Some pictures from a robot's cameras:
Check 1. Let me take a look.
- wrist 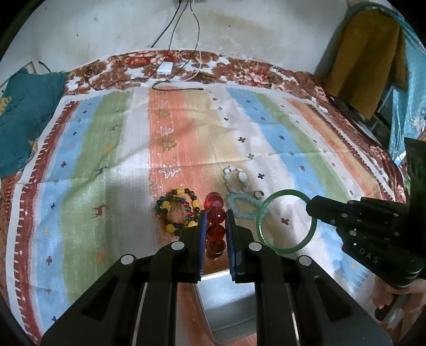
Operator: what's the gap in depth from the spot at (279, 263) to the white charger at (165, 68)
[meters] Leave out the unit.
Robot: 0.572
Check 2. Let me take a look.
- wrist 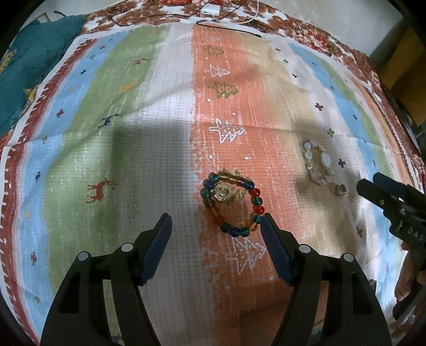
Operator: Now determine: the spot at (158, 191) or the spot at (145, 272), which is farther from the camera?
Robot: spot at (158, 191)
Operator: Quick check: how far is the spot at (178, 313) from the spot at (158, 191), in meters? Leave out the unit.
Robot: 0.119
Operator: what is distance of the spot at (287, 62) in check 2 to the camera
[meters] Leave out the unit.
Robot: 0.306
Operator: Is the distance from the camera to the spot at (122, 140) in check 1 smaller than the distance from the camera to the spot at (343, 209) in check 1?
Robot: No
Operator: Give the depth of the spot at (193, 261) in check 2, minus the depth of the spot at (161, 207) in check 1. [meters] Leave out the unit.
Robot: -0.132
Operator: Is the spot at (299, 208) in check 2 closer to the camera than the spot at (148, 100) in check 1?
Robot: Yes
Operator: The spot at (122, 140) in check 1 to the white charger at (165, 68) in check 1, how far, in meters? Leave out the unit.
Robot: 0.525
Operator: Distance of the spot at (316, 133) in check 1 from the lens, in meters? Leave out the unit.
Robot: 0.576
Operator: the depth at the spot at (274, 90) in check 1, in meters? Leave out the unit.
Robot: 0.751
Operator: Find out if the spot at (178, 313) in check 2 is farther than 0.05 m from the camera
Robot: Yes
